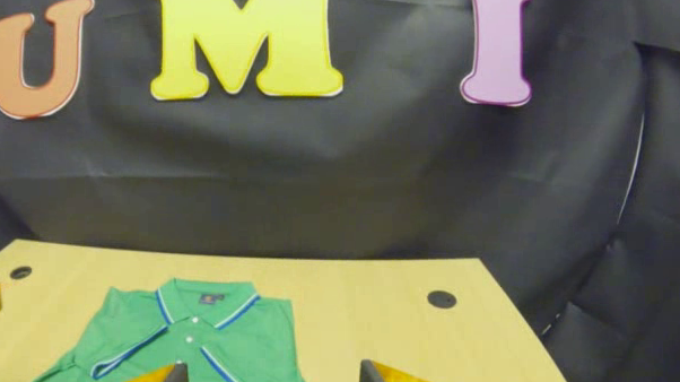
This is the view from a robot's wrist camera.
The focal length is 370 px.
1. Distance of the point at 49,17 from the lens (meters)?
0.499 m
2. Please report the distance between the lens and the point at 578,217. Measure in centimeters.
72.5 cm
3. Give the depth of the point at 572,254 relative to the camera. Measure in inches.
29.8 in
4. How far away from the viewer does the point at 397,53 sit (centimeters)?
60.2 cm
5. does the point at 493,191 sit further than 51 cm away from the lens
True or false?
true
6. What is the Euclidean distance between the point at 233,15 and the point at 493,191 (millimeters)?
625 mm
